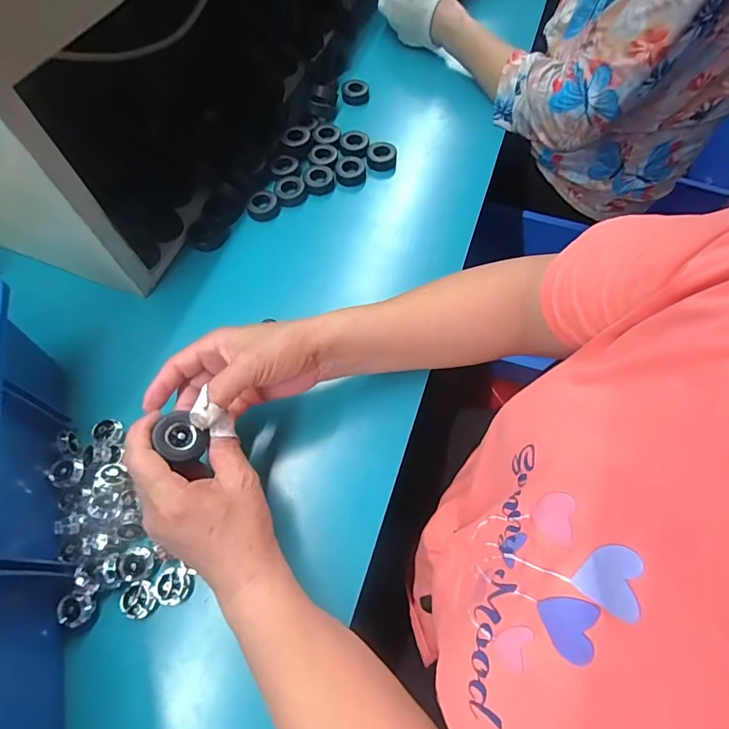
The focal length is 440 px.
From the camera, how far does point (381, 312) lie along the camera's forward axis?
366mm

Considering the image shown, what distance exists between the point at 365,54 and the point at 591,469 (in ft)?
2.364

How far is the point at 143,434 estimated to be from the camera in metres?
0.299

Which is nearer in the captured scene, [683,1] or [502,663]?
[502,663]

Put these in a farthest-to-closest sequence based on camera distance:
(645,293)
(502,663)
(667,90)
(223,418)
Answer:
(667,90) → (223,418) → (645,293) → (502,663)

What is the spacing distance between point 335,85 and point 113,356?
1.692 feet

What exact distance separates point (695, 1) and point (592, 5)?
0.864 feet

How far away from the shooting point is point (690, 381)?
208 mm

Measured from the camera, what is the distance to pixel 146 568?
1.136 feet

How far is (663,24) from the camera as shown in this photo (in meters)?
0.480

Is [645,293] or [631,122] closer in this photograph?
[645,293]

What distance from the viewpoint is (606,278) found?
0.300 m

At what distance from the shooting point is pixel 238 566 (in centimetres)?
29.1

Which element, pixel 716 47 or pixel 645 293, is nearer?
pixel 645 293

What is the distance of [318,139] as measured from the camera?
22.57 inches

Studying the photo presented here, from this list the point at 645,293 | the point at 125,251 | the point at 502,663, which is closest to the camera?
the point at 502,663

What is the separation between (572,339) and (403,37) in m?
0.627

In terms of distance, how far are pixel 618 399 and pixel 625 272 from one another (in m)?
0.099

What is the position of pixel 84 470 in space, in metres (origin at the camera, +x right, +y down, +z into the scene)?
(-0.238, 0.090, 0.372)

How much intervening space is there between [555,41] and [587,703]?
901 mm

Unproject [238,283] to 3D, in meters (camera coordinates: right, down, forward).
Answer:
(-0.159, -0.103, 0.554)

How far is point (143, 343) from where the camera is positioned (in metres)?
0.523

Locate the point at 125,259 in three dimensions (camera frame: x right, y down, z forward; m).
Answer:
(-0.237, -0.104, 0.434)
